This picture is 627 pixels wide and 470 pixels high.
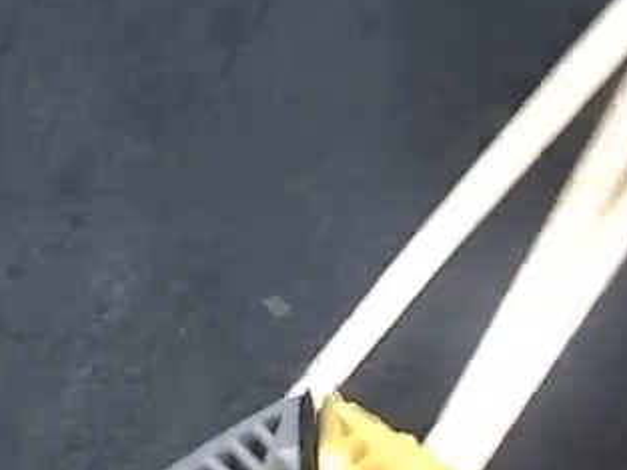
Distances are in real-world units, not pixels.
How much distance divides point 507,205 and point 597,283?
2.1 cm

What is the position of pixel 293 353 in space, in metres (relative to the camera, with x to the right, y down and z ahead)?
(-0.004, 0.021, 0.158)

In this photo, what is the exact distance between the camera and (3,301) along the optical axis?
157mm

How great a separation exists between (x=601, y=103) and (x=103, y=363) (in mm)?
94

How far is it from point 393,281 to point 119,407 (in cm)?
5.6

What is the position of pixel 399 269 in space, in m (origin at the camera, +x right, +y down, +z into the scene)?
(0.014, 0.006, 0.149)

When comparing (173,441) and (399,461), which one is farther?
(173,441)

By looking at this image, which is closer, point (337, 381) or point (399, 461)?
point (399, 461)

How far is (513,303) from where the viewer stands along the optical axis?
5.94 inches

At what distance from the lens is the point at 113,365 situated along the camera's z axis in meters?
0.162

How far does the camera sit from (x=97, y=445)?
0.557 ft

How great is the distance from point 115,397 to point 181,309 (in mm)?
23

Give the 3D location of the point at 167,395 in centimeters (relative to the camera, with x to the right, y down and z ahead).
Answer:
(-2.6, 2.9, 16.4)

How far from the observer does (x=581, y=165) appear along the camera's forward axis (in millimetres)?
139

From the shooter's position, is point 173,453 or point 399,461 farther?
point 173,453

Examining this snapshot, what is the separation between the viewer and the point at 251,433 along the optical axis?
0.392ft

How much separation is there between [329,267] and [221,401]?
34 millimetres

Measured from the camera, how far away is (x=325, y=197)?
144 millimetres

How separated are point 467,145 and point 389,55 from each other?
18 millimetres

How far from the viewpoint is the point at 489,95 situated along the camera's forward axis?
13.5 centimetres

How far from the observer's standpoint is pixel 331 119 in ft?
0.452
